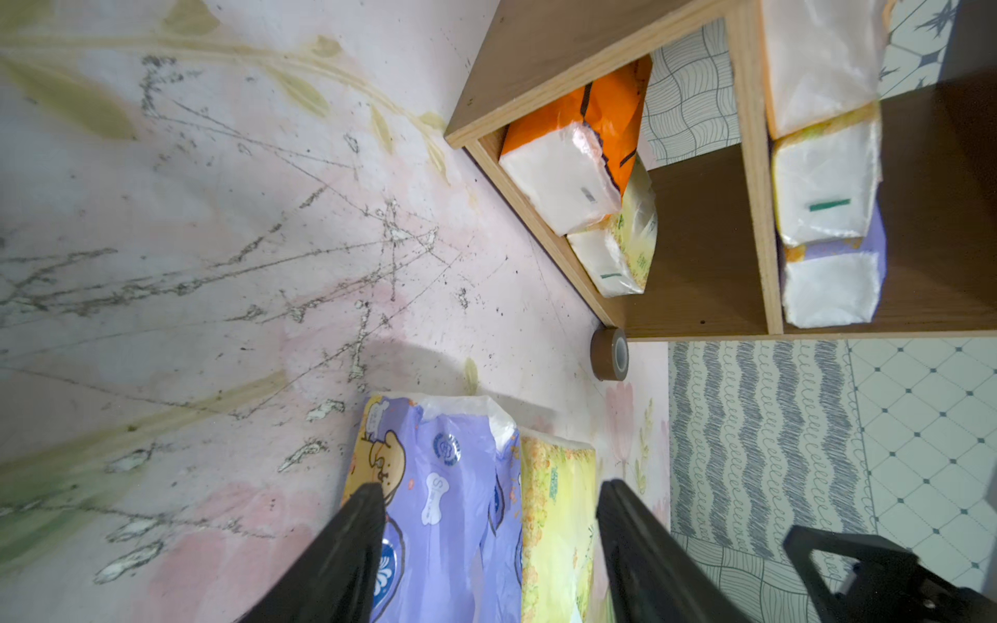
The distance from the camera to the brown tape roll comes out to 390 mm.
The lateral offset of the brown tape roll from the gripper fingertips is 131 mm right.
